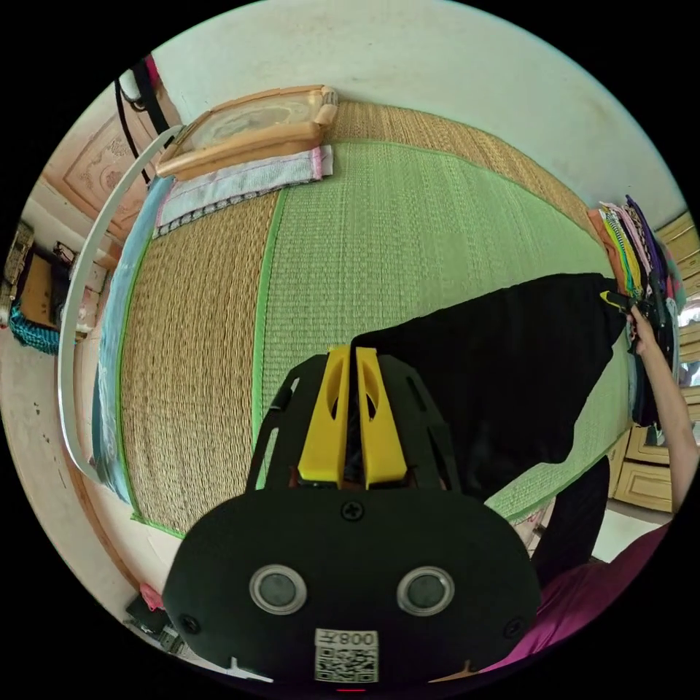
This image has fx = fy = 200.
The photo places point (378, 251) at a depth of 33.6 cm.
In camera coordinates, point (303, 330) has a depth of 31.3 cm.
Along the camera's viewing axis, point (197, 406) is 28.6 cm out.
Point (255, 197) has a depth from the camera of 33.0 cm.
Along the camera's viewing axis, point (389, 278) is 33.2 cm out.
